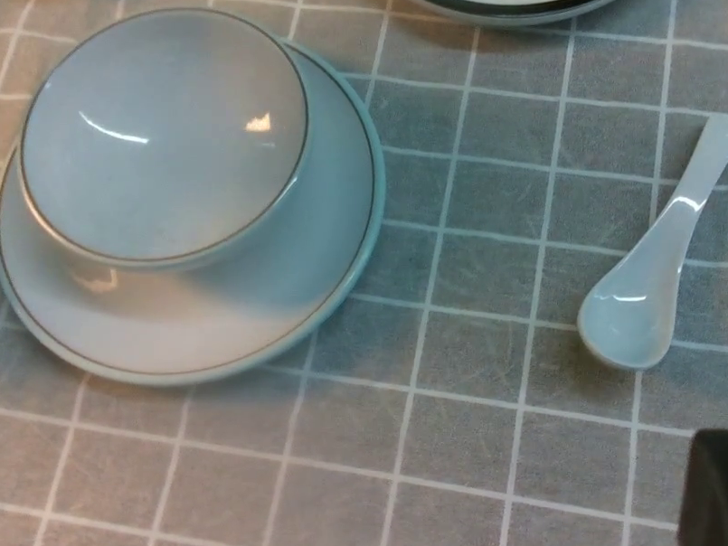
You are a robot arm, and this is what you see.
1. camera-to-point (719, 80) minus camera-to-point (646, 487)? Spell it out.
sixty millimetres
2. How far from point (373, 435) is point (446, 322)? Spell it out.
sixty millimetres
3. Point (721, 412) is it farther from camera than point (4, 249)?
nope
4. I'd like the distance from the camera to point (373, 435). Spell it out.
three hundred fifty-seven millimetres
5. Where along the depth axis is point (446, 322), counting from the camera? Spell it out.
three hundred seventy millimetres
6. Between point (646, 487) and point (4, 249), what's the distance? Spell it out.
three hundred six millimetres
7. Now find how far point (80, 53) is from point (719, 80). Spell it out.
three hundred three millimetres
